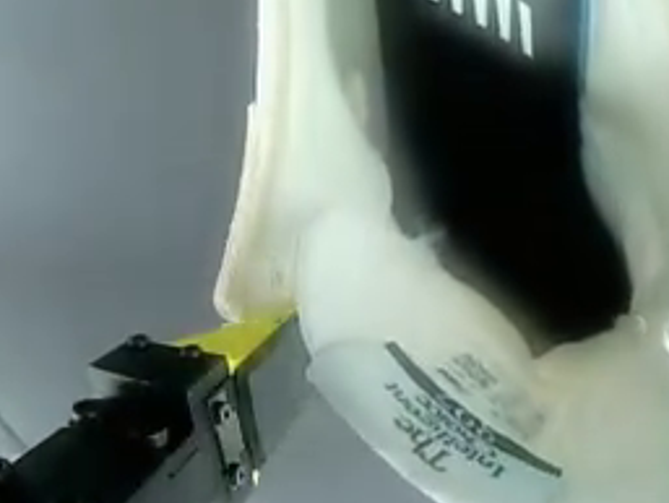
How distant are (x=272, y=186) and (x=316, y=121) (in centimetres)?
1.5

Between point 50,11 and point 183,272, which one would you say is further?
point 183,272

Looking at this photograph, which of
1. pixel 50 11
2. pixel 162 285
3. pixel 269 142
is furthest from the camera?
pixel 162 285

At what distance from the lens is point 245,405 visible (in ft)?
0.326

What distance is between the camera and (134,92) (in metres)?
0.206

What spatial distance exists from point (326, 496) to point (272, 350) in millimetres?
267

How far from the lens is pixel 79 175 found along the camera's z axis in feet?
0.770

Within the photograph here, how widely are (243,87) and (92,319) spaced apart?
0.554ft

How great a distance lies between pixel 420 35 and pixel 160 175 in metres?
0.131

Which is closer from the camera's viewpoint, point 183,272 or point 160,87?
point 160,87

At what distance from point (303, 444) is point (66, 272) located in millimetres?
155

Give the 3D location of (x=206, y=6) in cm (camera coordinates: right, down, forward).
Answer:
(-5.0, -8.2, 18.1)

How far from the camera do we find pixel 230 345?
4.01 inches

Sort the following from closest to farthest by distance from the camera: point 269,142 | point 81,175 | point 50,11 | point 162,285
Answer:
point 269,142 → point 50,11 → point 81,175 → point 162,285

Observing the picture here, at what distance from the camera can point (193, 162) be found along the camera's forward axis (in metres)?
0.216

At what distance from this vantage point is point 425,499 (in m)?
0.319

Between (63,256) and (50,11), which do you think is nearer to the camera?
(50,11)

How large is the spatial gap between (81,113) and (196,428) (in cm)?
17.9

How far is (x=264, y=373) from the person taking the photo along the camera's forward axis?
4.12 inches

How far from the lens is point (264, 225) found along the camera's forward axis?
0.110 meters

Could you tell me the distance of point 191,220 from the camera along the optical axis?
0.231m

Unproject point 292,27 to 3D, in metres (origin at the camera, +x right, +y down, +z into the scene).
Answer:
(-0.009, -0.041, 0.098)

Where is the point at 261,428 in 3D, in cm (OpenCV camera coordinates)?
(-1.6, 3.5, 10.6)
